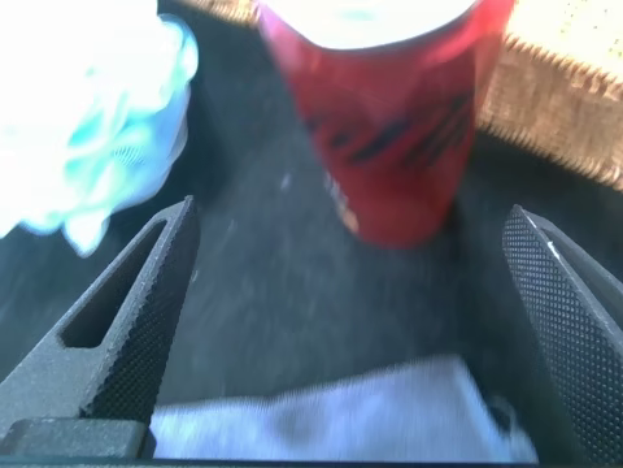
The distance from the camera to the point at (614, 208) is 18.4 cm.
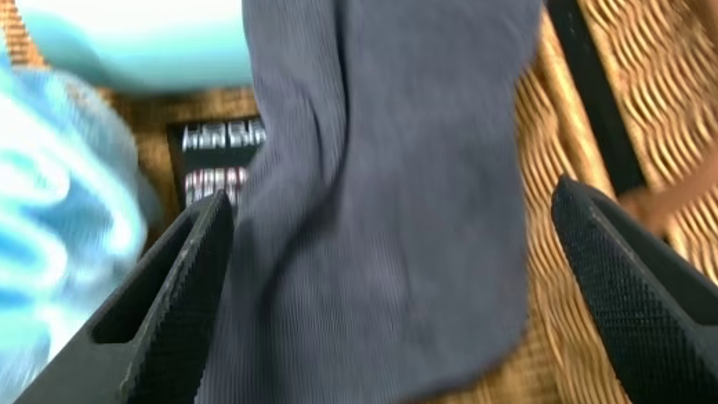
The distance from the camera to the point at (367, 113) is 15.9 cm.
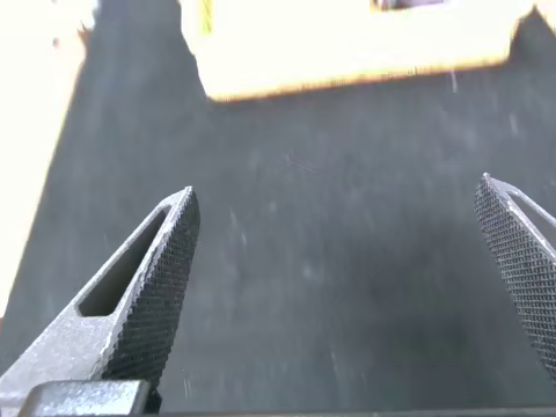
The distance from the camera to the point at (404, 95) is 43.7 cm.
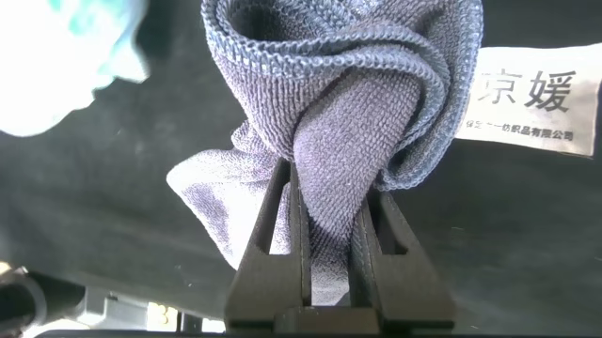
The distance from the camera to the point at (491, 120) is 17.4 cm.
